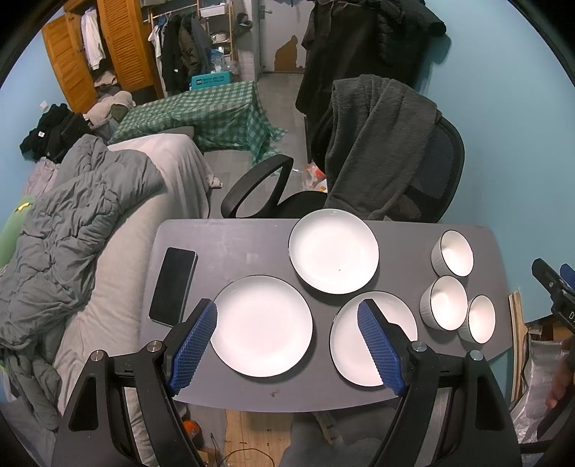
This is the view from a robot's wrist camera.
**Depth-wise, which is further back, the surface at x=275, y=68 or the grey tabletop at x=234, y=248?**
surface at x=275, y=68

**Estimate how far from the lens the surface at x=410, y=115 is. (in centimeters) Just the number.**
38.7

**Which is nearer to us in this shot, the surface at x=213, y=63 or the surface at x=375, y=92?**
surface at x=375, y=92

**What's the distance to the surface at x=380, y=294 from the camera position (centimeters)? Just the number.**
33.8

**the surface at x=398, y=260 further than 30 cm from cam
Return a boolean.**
True

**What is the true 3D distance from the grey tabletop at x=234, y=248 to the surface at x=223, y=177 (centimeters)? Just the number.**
101.4

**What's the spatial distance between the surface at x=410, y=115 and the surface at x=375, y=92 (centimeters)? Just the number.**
10.0

